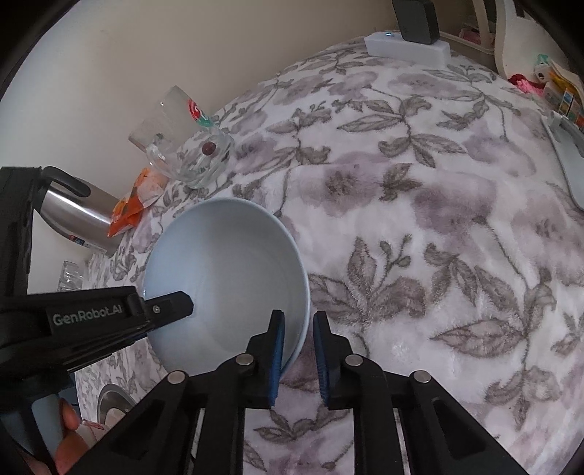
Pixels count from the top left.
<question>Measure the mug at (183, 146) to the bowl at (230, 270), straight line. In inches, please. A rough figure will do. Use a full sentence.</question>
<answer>The distance from the mug at (183, 146) to the bowl at (230, 270) is 6 inches.</answer>
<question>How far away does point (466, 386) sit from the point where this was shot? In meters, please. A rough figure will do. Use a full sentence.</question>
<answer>In this image, the depth of point (466, 386) is roughly 0.08 meters.</answer>
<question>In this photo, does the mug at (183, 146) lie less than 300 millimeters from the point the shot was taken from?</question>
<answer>yep</answer>
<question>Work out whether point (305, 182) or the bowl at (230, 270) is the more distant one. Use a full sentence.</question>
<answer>In this photo, of point (305, 182) and the bowl at (230, 270), the more distant one is point (305, 182).</answer>
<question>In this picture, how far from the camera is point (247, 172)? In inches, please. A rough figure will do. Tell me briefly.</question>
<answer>From the lens, point (247, 172) is about 8 inches away.</answer>
